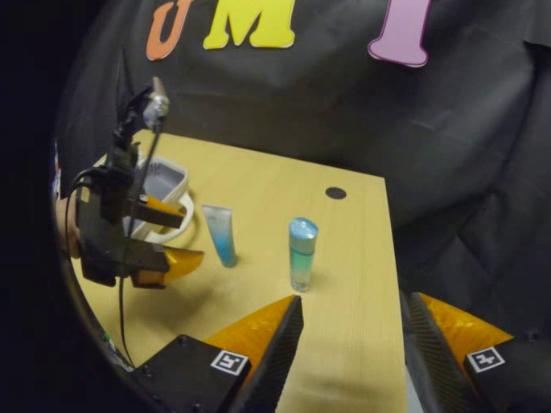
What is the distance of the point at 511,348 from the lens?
4.6cm

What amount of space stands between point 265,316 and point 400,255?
96.6 cm

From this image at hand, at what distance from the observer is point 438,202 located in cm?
72.1

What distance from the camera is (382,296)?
15.57 inches

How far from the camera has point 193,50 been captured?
635 millimetres

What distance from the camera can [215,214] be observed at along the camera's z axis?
1.153 feet

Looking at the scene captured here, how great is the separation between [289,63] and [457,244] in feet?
3.201

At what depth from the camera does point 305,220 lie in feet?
1.002

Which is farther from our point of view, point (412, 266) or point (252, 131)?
point (412, 266)

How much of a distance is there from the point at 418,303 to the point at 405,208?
75.3 cm

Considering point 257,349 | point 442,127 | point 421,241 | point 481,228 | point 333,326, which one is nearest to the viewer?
point 257,349

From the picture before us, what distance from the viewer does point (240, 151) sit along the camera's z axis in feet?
2.602

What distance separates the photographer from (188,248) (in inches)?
18.85

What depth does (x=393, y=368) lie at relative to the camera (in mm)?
282

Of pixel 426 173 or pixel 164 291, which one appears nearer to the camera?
pixel 164 291

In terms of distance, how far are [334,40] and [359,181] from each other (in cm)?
46.1

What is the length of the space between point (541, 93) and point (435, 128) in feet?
1.341

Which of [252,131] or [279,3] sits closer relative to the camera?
[279,3]

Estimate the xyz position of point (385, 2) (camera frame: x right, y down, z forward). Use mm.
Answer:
(215, -587, 387)

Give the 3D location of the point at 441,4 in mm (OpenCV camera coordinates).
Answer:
(355, -592, 330)

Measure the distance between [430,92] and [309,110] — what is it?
0.345m

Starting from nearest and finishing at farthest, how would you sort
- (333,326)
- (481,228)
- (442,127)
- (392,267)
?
1. (333,326)
2. (392,267)
3. (442,127)
4. (481,228)

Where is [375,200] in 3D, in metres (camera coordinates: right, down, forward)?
(0.259, -0.016, 0.622)
